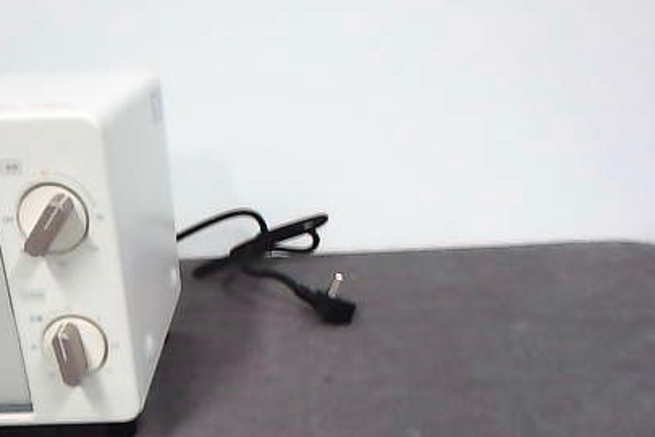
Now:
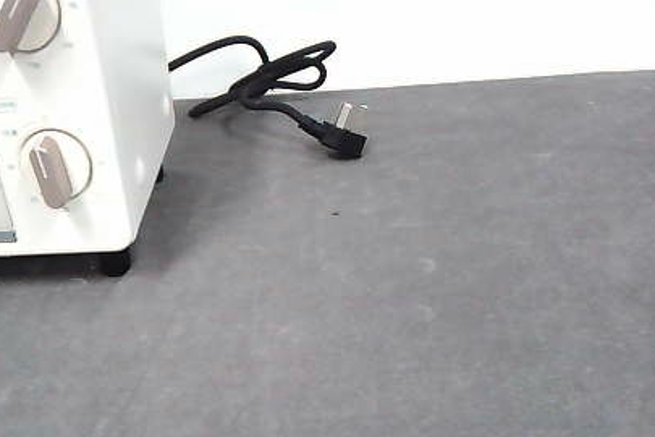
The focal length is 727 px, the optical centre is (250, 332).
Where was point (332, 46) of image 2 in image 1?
[324, 217]
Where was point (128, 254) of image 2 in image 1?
[135, 423]
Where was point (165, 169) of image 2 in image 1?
[170, 331]
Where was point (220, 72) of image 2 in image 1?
[222, 236]
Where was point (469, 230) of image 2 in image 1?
[452, 401]
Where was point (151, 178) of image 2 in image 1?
[158, 351]
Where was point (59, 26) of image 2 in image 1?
[86, 233]
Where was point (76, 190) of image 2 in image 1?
[92, 368]
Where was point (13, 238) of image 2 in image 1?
[30, 409]
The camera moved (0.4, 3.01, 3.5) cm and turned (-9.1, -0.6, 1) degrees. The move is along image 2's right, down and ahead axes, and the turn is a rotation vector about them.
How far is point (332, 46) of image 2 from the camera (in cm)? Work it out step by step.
Same point in image 1: (324, 217)
Lens distortion: small
Corrected for the turn = (324, 217) rotated by (9.1, 0.6, -1) degrees = (332, 93)
Parallax in y = 93 − 46 = 47 px
Pixels from centre = 93 − 332 = -239 px
Depth = (focal length × move down − pixels from centre × move ahead) ÷ parallax = (727 × 3.01 − (-239) × 3.5) ÷ 47 = (2188.27 − (-836.5)) ÷ 47 = 3024.77 ÷ 47 = 64.4 cm
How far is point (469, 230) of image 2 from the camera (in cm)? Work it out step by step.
Same point in image 1: (452, 401)
Lens distortion: small
Corrected for the turn = (452, 401) rotated by (9.1, 0.6, -1) degrees = (460, 282)
Parallax in y = 282 − 230 = 52 px
Pixels from centre = 282 − 332 = -50 px
Depth = (focal length × move down − pixels from centre × move ahead) ÷ parallax = (727 × 3.01 − (-50) × 3.5) ÷ 52 = (2188.27 − (-175)) ÷ 52 = 2363.27 ÷ 52 = 45.4 cm
